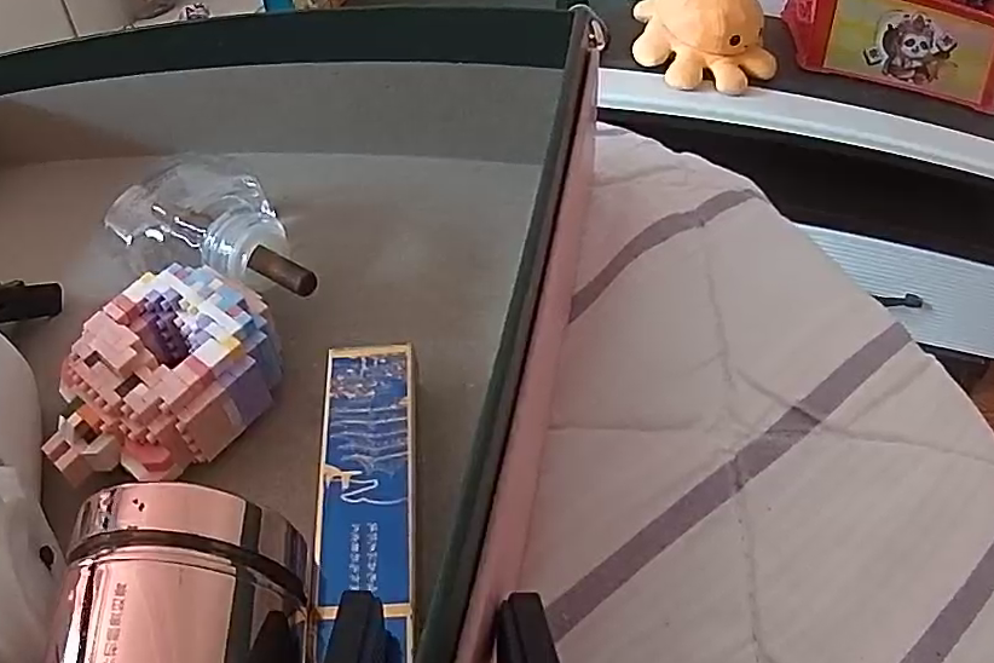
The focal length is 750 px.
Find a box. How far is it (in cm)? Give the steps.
Location: (364, 518)
Opposite edges: (317, 512), (414, 512)
Apparent size = 414 - 317 = 97 px
Real size ≈ 1.9 cm
Depth = focal length · real size / apparent size = 750 · 1.9 / 97 = 14.7 cm
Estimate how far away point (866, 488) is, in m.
0.151
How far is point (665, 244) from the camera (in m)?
0.203
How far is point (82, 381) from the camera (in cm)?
16.3
